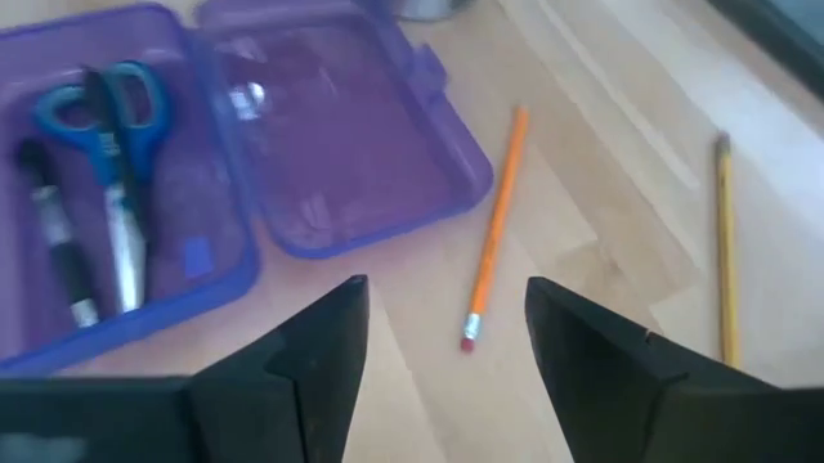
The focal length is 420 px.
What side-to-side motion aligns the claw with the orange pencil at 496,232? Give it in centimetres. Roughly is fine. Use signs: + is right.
+4
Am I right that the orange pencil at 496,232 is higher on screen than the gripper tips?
Yes
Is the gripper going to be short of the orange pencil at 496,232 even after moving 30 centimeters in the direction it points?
No
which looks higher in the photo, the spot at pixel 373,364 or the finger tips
The finger tips
